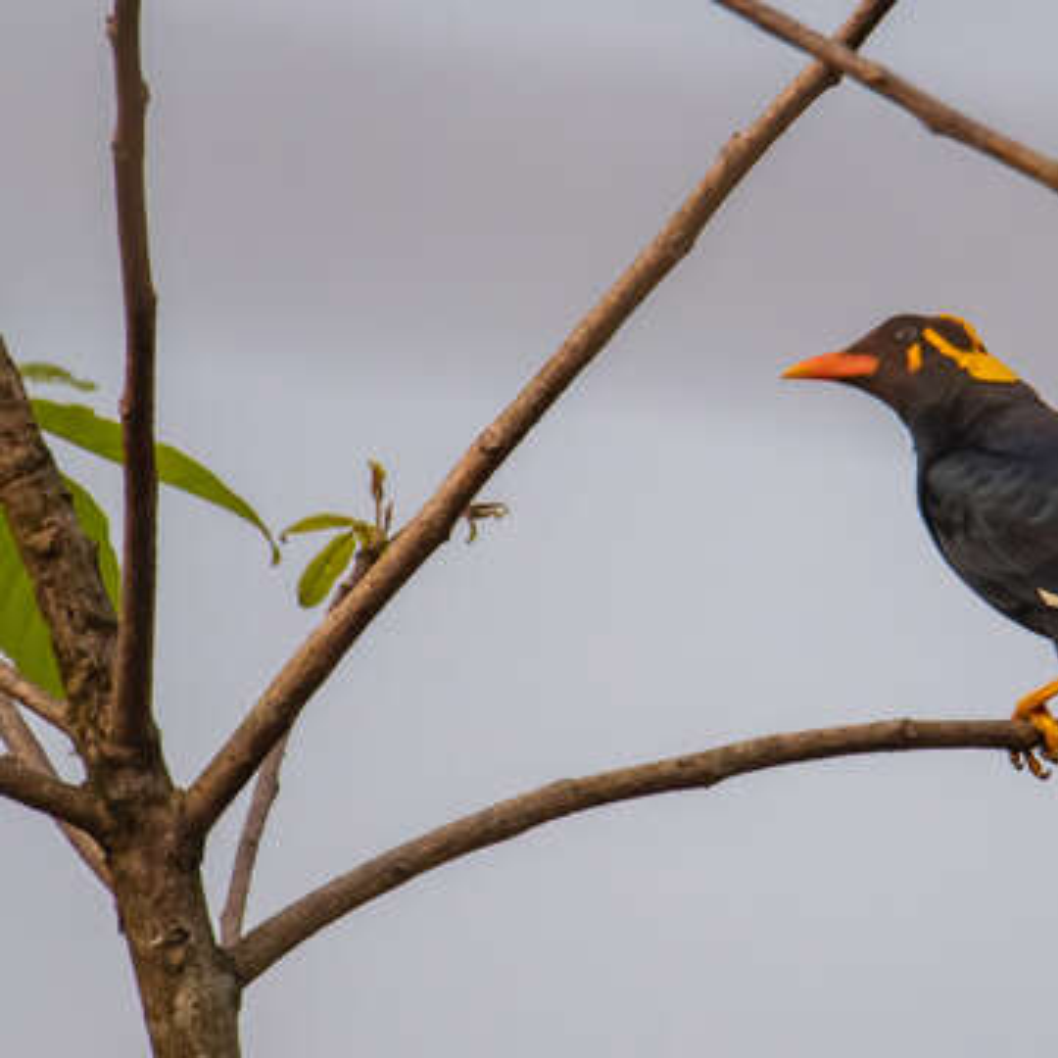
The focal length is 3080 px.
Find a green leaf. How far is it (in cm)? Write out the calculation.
Position in the image: (166, 459)
Edge pixels: (33, 401), (280, 553)
Span in the image = √((280 - 33)² + (553 - 401)²) = 290 px
Physical span ≈ 9.5 cm
Distance = focal length · physical span / span in the image = 3080 · 9.5 / 290 = 100.9 cm
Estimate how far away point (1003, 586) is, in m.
1.361
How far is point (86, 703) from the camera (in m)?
0.936
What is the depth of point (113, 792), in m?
0.919
